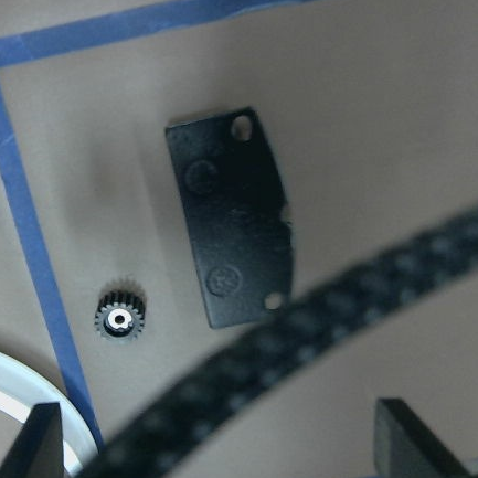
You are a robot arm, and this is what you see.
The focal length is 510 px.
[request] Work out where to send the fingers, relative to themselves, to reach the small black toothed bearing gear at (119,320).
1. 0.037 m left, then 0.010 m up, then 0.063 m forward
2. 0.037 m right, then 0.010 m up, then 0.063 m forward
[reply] 1
